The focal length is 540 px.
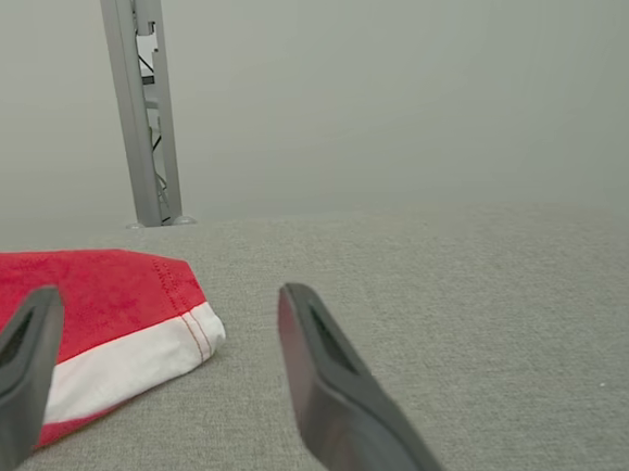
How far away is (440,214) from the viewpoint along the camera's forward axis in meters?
0.471

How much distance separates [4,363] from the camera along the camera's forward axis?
77 mm

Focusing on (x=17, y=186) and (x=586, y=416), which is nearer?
(x=586, y=416)

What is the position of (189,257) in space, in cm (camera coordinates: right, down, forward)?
(-8.9, 1.7, 38.3)

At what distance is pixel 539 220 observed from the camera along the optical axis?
1.526 ft

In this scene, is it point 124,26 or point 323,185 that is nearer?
point 124,26

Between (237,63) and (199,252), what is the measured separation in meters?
0.334

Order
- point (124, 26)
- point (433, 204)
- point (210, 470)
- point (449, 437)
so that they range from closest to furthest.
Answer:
point (210, 470)
point (449, 437)
point (433, 204)
point (124, 26)

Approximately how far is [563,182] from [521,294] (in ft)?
1.568

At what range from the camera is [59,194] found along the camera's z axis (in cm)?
66.1

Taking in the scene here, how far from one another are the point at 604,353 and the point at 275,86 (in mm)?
463

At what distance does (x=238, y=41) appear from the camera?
628 mm

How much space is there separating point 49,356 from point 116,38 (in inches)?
23.62

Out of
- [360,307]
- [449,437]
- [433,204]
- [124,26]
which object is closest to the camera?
[449,437]

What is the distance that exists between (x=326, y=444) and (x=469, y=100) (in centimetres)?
67.9

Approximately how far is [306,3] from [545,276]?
0.403m

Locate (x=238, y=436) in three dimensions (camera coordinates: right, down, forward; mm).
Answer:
(-33, 87, 237)

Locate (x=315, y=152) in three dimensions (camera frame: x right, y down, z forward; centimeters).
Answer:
(0.0, -10.7, 71.3)

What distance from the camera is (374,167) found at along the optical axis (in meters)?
0.737

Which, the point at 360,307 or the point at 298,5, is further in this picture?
the point at 298,5

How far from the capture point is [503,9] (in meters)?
0.662

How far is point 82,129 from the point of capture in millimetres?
630

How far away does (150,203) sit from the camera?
2.304 feet
